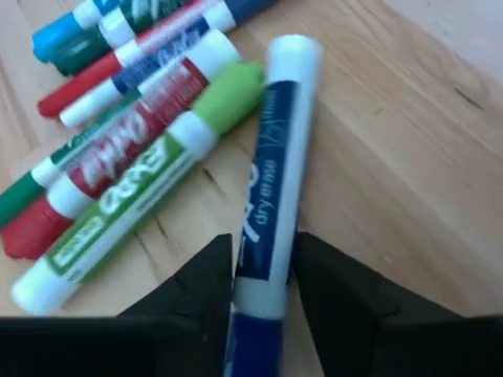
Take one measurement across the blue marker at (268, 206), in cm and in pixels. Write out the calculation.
True size ~ 1.3 cm
Edge pixels: (246, 203), (297, 210)
Apparent size = sqrt((297 - 246)**2 + (210 - 203)**2) = 51 px
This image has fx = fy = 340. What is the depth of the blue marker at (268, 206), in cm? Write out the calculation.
Distance from the camera = focal length * true size / apparent size = 340 * 1.3 / 51 = 8.7 cm
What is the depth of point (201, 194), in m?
0.10
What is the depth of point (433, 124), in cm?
9.3
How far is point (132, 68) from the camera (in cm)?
11.8
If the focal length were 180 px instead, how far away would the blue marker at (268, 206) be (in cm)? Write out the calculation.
Distance from the camera = focal length * true size / apparent size = 180 * 1.3 / 51 = 4.6 cm
